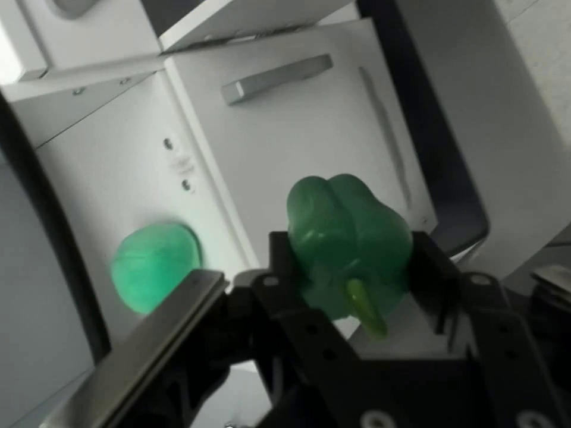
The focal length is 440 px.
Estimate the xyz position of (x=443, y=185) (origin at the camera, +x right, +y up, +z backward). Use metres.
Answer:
(0.190, 0.034, -0.530)

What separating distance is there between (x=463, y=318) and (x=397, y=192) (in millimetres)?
361

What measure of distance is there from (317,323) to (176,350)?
32mm

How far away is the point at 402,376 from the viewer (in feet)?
0.298

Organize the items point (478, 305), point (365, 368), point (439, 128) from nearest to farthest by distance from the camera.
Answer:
point (365, 368) < point (478, 305) < point (439, 128)

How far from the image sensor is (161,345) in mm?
96

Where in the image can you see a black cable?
[39, 187]

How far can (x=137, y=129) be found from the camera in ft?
1.018

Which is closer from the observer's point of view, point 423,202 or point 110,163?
point 110,163

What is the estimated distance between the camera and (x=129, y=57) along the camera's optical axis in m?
0.253

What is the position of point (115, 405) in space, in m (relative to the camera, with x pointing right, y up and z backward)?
(-0.031, -0.035, -0.080)

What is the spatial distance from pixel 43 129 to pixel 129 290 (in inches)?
5.50

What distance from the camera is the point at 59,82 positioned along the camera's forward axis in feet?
0.754

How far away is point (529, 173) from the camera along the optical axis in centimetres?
31.2

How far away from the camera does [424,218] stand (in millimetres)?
497

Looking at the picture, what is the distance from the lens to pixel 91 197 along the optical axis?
0.391 m

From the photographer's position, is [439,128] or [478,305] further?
[439,128]

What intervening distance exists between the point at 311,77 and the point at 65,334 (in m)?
0.369
